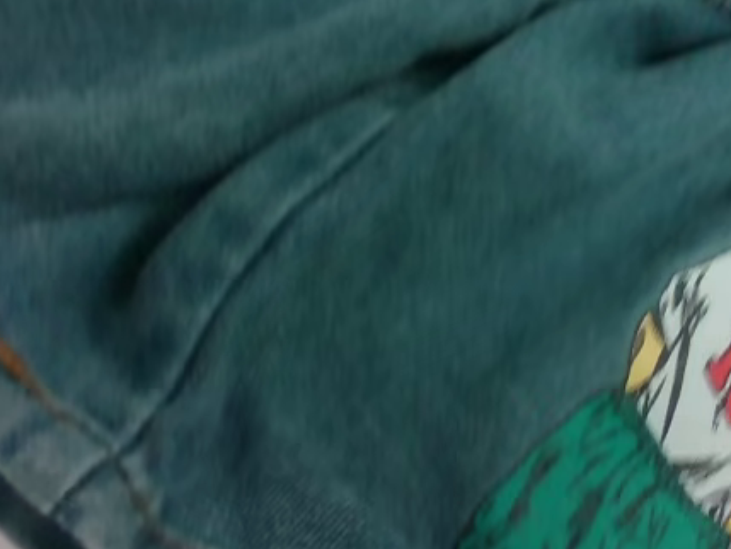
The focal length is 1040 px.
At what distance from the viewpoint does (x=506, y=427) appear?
0.210 metres

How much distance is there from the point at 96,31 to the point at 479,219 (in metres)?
0.086

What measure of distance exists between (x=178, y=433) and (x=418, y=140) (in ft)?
0.245

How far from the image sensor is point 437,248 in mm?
210

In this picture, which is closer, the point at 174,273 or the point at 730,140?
the point at 174,273

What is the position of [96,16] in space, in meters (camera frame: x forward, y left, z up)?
(0.212, 0.054, 0.052)

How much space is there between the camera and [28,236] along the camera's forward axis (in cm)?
18.7

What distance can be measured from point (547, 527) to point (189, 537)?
0.072m

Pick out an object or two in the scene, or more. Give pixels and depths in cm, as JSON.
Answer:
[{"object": "cartoon player", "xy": [709, 423], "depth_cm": 23.2}]

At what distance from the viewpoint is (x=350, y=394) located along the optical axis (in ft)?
0.651

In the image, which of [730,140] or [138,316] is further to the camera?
[730,140]

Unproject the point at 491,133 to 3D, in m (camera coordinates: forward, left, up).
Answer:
(0.215, -0.026, 0.029)

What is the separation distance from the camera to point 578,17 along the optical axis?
238 mm

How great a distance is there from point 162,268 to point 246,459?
3.8 centimetres

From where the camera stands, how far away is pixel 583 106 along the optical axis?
22.9cm

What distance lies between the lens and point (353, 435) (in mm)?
197

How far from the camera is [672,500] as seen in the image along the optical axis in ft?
0.729

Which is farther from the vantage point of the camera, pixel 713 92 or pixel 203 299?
pixel 713 92
